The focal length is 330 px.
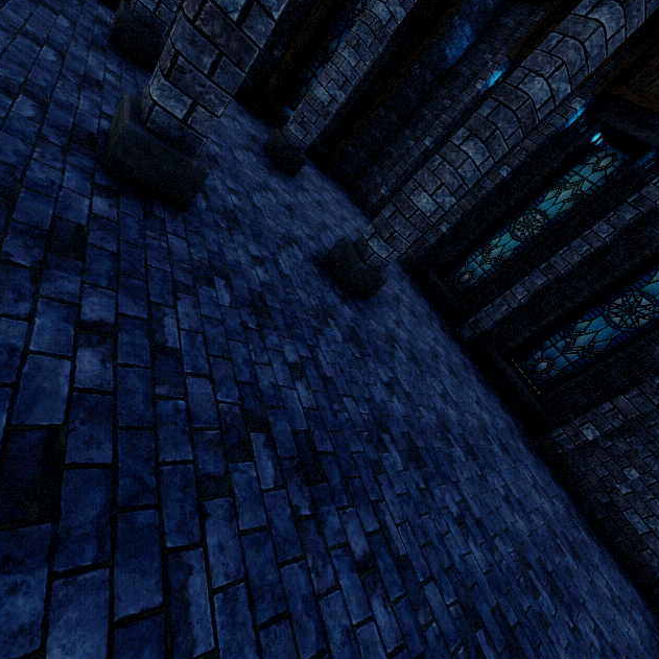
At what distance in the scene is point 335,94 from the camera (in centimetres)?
671

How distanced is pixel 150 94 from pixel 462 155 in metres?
3.44

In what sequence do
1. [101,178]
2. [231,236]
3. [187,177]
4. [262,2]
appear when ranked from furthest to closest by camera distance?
[231,236] > [187,177] > [101,178] > [262,2]

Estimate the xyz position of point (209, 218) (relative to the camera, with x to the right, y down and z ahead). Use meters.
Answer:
(-1.30, -1.19, 3.59)

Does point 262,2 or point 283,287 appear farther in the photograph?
point 283,287

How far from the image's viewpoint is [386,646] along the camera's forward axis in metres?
1.82

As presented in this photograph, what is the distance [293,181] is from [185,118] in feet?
16.6

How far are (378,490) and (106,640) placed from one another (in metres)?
1.88

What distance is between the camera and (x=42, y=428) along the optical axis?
1386 millimetres

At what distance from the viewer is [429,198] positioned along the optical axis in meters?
4.39

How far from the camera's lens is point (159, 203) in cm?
311

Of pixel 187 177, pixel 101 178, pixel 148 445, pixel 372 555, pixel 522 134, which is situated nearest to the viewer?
pixel 148 445

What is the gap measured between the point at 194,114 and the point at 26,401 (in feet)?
8.19

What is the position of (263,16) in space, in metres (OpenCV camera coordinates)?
(-0.49, -2.31, 2.45)

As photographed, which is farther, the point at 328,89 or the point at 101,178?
the point at 328,89

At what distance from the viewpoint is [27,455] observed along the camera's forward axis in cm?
130

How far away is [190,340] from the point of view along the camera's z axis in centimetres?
227

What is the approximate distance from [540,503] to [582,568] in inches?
31.8

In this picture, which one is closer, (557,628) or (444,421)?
(557,628)

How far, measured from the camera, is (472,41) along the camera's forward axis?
10.4 metres

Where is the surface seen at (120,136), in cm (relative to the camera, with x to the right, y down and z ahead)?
(-166, -153, 263)

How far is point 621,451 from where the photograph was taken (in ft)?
20.0

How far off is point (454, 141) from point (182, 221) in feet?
11.4
